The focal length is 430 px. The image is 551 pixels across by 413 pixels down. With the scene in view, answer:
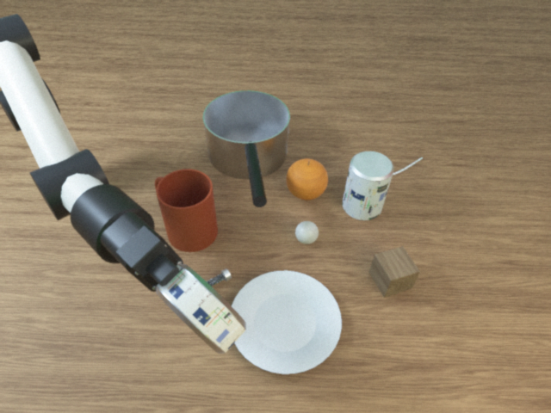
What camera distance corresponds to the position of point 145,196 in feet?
2.710

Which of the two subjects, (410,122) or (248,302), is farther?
(410,122)

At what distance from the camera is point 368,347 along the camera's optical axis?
0.635m

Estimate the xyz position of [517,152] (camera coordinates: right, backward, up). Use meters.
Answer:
(0.523, -0.935, 0.116)

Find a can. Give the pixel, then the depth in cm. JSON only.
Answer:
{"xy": [202, 309], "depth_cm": 34.8}

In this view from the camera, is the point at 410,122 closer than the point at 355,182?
No

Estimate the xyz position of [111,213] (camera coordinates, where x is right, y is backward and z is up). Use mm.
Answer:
(-167, -442, -7)

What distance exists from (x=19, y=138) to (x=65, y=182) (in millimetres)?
536

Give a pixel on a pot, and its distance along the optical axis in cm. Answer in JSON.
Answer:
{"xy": [247, 126], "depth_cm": 96.5}

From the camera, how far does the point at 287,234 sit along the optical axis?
0.772 meters

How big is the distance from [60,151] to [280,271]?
36.3 centimetres

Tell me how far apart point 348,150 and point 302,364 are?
487 millimetres

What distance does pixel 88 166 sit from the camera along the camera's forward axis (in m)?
0.520

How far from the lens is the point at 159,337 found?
638 mm

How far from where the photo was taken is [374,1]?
1.436 metres

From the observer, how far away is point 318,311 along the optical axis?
0.664 metres

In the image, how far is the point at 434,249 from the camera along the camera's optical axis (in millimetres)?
757

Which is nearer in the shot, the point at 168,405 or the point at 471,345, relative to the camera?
the point at 168,405

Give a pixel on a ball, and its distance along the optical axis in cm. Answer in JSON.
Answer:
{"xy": [306, 232], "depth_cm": 73.1}
